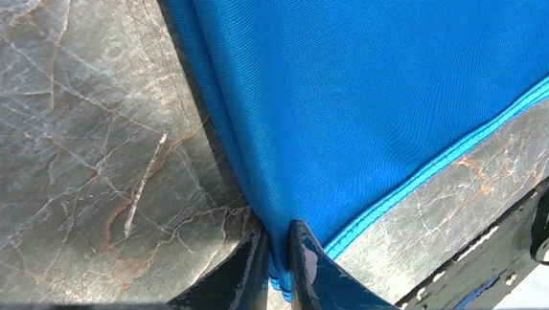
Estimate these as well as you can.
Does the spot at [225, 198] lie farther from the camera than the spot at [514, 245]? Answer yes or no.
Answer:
no
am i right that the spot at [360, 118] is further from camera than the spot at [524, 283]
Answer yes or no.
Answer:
no
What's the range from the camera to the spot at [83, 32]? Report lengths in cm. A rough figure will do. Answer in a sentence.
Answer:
It's 9 cm away.
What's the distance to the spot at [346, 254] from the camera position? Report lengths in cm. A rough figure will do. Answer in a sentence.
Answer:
It's about 19 cm away.
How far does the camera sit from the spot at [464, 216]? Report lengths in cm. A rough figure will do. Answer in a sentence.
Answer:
I'd say 24 cm.
